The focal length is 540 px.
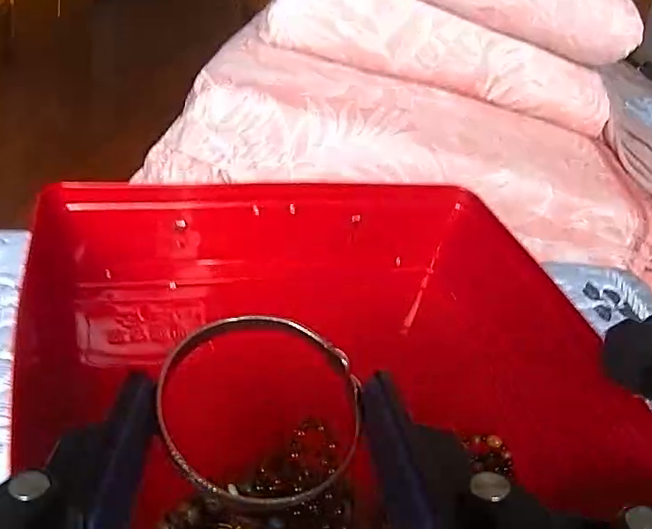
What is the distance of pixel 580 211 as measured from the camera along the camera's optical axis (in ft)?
2.38

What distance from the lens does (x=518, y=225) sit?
0.72 metres

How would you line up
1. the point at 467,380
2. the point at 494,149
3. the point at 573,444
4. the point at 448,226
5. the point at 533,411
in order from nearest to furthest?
the point at 573,444, the point at 533,411, the point at 467,380, the point at 448,226, the point at 494,149

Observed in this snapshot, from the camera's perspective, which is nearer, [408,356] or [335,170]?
[408,356]

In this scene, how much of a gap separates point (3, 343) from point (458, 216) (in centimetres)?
27.1

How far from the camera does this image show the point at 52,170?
128.7cm

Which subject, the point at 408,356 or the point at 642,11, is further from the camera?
the point at 642,11

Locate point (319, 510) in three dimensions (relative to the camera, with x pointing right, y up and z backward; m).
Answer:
(-0.001, -0.098, -0.201)

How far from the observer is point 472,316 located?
0.33m

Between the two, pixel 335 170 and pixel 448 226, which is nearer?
pixel 448 226

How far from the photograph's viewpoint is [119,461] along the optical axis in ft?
0.28

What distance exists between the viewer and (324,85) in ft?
2.53

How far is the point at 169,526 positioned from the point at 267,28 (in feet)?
2.72

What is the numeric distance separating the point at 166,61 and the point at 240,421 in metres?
2.12

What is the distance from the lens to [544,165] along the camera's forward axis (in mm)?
763

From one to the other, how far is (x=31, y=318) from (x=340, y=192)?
6.95 inches

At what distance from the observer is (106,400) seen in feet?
0.75

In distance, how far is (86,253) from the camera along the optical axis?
26.4 cm

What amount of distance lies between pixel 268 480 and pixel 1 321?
16.2 centimetres

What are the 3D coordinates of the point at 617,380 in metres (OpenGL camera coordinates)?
(0.082, -0.032, -0.134)

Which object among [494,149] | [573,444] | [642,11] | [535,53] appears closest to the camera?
[573,444]

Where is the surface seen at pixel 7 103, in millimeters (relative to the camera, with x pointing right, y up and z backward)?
(-1034, 535, -1504)

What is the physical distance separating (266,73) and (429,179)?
28.0 centimetres
